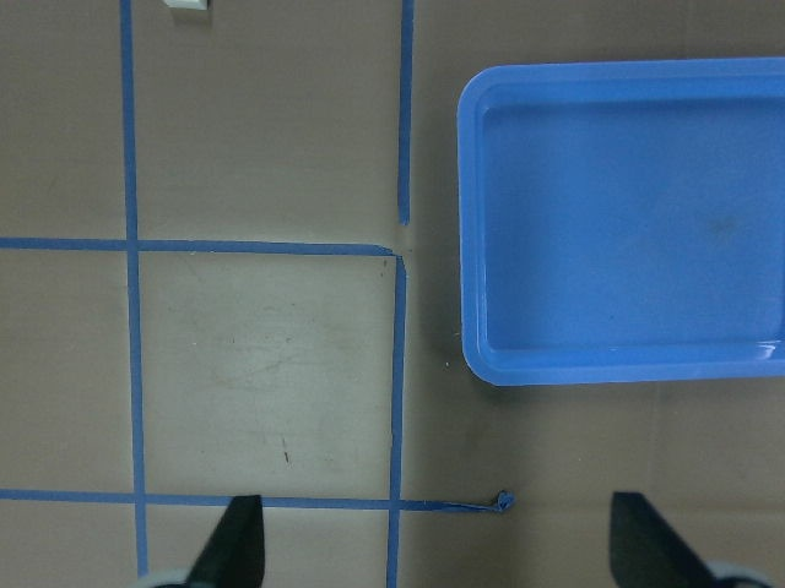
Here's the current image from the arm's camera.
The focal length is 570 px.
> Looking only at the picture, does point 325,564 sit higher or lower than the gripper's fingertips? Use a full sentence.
Point 325,564 is lower in the picture.
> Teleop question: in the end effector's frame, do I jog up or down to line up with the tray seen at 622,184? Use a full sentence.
In the gripper frame, pointing straight at the tray seen at 622,184 requires the gripper to move up.
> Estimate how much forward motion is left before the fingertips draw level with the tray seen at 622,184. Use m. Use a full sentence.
In the pointing direction, the distance still to close between the jaws and the tray seen at 622,184 is 0.356 m.
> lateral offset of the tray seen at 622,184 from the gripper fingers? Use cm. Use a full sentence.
In the left-right direction, the tray seen at 622,184 is displaced from the claw by 18.4 cm right.
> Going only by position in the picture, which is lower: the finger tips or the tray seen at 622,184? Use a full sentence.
In the picture, the finger tips appear lower than the tray seen at 622,184.
